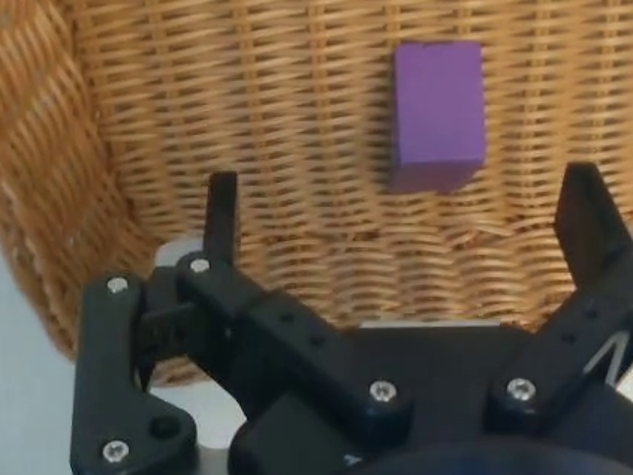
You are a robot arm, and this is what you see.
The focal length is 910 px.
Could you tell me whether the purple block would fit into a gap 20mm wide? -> no
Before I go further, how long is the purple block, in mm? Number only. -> 54
